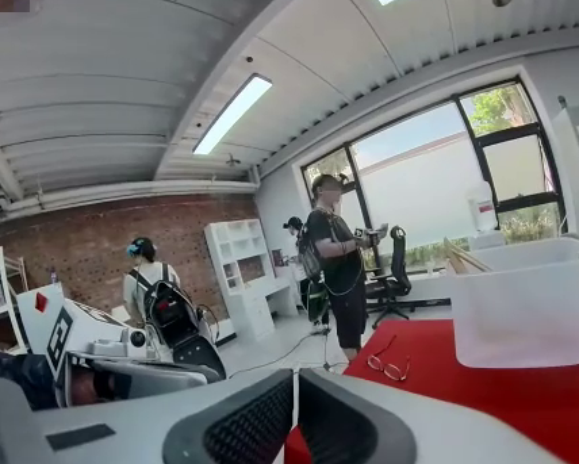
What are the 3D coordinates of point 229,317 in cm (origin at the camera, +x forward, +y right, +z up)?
(328.1, -105.7, -144.3)

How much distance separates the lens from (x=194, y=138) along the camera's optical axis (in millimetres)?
2633

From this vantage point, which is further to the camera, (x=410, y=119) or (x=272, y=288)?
(x=272, y=288)

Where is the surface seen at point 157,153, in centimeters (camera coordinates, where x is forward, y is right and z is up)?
(260.7, -182.0, 114.6)

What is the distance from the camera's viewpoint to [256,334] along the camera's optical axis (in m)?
2.857

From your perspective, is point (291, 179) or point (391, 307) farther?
point (291, 179)

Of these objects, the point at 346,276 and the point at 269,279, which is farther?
the point at 269,279

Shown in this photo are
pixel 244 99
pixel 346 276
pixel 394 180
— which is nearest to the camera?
pixel 346 276

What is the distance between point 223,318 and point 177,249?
1.373 m

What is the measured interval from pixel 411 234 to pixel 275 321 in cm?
276.6

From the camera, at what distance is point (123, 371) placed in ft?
0.330

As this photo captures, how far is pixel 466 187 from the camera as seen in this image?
2.239 m

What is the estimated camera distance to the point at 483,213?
5.394 ft

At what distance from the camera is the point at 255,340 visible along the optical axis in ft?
9.366

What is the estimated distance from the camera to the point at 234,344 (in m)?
2.926

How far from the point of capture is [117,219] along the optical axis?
254.0 centimetres

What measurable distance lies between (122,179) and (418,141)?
4389mm

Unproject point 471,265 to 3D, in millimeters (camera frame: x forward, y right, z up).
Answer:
(451, 503, -74)

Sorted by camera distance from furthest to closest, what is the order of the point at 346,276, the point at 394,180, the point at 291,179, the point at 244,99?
the point at 291,179
the point at 394,180
the point at 244,99
the point at 346,276

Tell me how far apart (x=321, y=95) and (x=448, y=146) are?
5.916 ft

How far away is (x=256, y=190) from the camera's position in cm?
427.1

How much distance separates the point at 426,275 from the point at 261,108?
10.091 ft

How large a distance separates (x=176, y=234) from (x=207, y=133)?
5.801 ft
